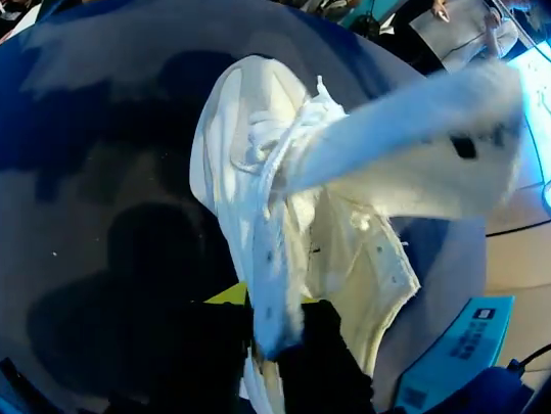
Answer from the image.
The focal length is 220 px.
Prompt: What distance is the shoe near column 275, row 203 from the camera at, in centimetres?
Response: Its depth is about 8 centimetres.

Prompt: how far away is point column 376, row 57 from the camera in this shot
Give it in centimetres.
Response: About 33 centimetres.

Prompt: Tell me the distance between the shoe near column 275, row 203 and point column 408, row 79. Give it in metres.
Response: It comes to 0.53 metres.

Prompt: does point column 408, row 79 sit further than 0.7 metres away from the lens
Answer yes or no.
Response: No

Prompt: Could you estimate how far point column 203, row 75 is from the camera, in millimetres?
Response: 180 millimetres, roughly.

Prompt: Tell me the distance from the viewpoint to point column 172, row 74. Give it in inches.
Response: I'd estimate 7 inches.

